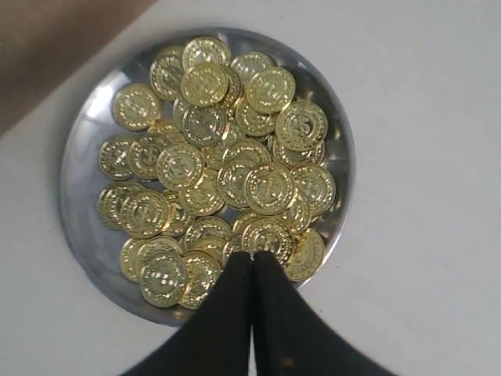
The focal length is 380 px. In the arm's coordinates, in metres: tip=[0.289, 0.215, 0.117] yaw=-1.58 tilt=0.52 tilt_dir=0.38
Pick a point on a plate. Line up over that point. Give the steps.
Plate: pixel (95, 244)
Spot straight below the gripper: (285, 248)
Gap right in the picture ≈ -0.130 m
Gap up in the picture ≈ -0.002 m
Picture right, in the arm's axes = (cos(yaw), sin(yaw)) = (cos(-1.58), sin(-1.58)) = (-0.009, -1.000)
Picture up, in the arm's axes = (-sin(yaw), cos(yaw)) = (1.000, -0.009)
Move = gap right · picture right + gap up · picture up = -0.130 · (-0.009, -1.000) + (-0.002) · (1.000, -0.009) = (-0.001, 0.130) m
Target = tip + move = (0.289, 0.215) + (-0.001, 0.130) = (0.288, 0.345) m
Distance to move = √((-0.001)² + 0.130²) = 0.130 m
Lined up before the move (within 0.02 m)? 0.130 ≥ 0.02, so no
